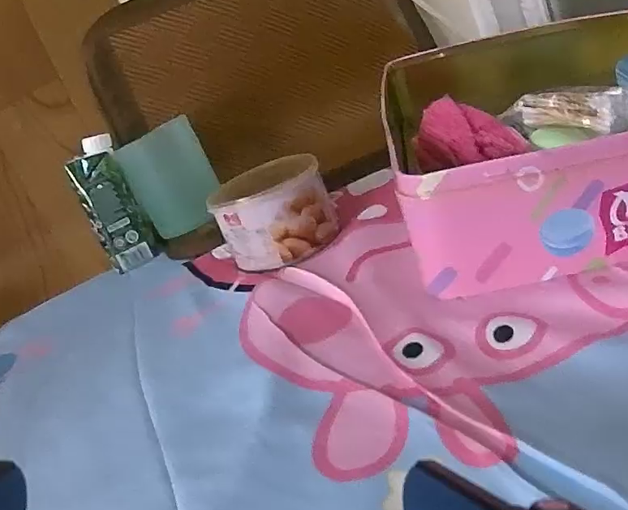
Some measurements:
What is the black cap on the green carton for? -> The carton's cap is white, not black.
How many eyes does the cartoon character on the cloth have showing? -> The cartoon character has two eyes showing.
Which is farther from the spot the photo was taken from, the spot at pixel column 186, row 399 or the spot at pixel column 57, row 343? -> the spot at pixel column 57, row 343
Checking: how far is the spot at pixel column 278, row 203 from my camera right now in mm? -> 400 mm
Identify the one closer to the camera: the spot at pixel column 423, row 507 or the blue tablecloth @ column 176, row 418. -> the spot at pixel column 423, row 507
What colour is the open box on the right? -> The open box is pink on the outside.
